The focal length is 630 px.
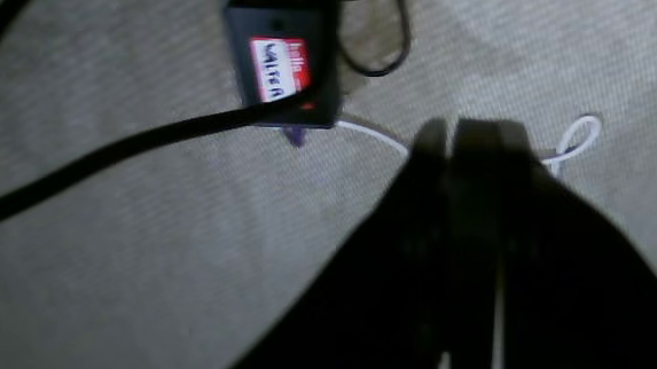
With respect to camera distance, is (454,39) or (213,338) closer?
(454,39)

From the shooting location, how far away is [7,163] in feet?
2.88

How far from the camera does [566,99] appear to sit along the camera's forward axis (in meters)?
0.69

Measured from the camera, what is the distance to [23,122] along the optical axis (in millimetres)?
836

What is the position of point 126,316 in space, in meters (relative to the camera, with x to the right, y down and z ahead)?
(-0.290, 0.201, 1.033)

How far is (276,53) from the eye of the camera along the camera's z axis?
2.139 ft

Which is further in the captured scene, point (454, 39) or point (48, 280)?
point (48, 280)

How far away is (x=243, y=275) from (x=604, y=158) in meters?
0.53

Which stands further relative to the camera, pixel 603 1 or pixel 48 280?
pixel 48 280

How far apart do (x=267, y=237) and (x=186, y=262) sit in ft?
0.42

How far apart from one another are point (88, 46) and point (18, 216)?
11.24 inches

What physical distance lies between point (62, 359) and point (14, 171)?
0.37m

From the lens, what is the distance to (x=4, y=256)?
975 mm

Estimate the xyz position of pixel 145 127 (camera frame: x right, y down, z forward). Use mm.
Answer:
(-205, -64, 819)

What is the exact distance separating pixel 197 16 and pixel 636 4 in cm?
46.1

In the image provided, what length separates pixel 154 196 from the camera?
0.88m

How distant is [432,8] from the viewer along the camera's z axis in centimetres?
65.6

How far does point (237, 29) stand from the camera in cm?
64.3

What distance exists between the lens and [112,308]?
1.02 meters

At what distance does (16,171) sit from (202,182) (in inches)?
8.63

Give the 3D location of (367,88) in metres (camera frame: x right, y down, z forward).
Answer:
(0.048, -0.107, 0.728)
